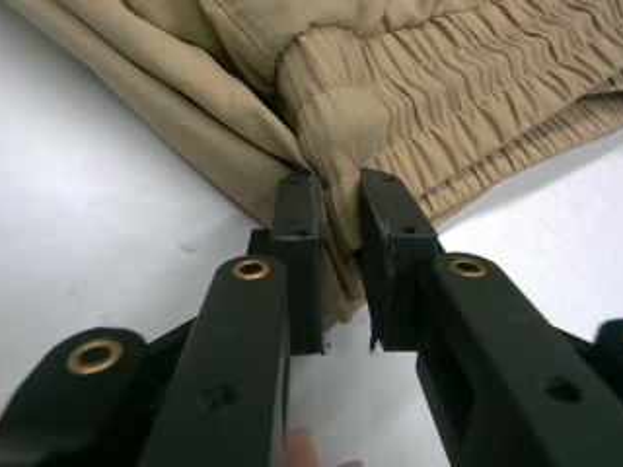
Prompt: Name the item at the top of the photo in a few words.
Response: tan garment with elastic waistband

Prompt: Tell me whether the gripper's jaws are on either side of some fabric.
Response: Yes, fabric is between them.

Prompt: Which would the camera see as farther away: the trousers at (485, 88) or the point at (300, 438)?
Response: the trousers at (485, 88)

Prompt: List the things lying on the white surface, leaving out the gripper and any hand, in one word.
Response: clothing

